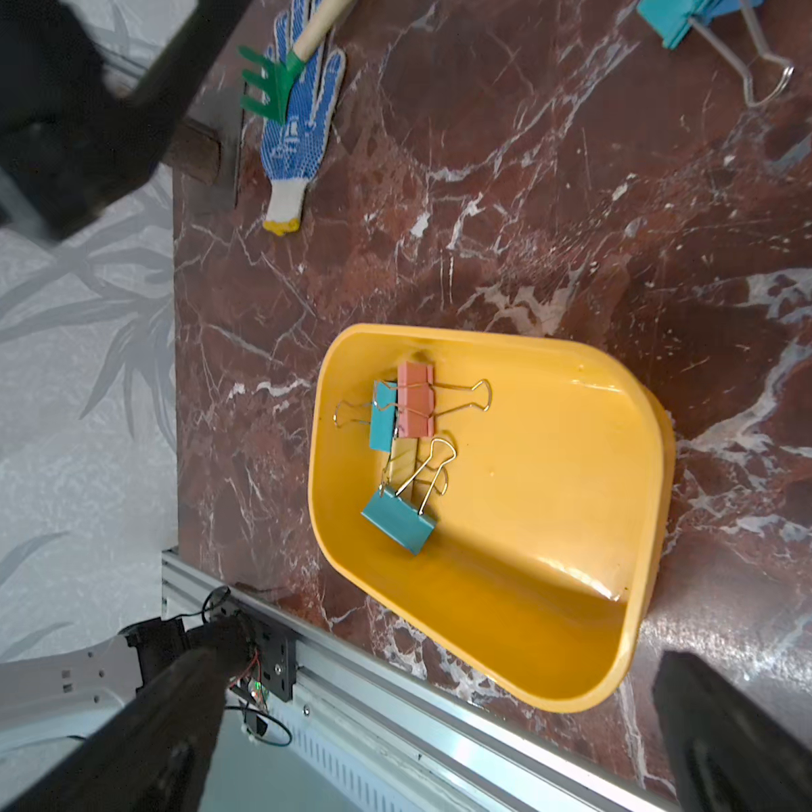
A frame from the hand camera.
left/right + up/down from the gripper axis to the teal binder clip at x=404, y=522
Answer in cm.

Left: 3 centimetres, then down: 13 centimetres.

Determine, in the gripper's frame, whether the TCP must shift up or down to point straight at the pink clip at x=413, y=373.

Down.

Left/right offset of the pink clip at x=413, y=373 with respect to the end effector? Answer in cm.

Left: 2 centimetres.

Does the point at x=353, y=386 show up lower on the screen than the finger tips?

No.

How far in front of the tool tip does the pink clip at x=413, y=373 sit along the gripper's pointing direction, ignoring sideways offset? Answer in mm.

About 246 millimetres.

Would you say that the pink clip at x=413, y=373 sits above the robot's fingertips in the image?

Yes.

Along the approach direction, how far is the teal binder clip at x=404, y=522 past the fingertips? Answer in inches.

About 8 inches.

